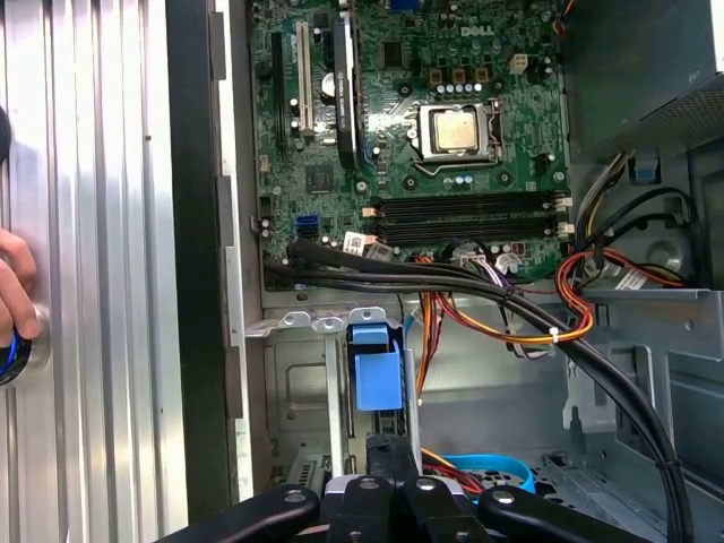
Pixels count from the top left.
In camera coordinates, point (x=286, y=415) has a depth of 36 cm.
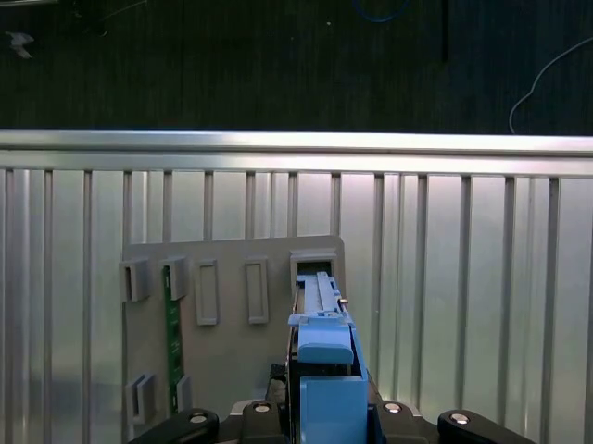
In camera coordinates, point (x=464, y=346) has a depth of 34 cm.
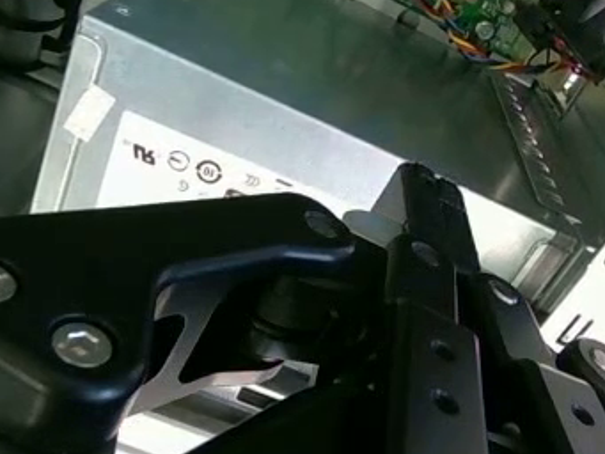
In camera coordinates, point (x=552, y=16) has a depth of 21 cm.
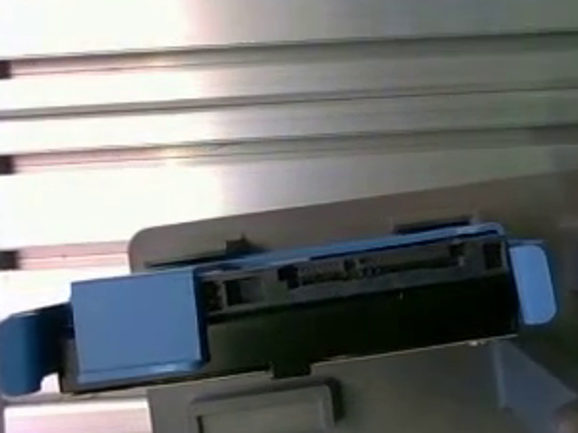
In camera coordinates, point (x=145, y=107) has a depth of 33 cm.
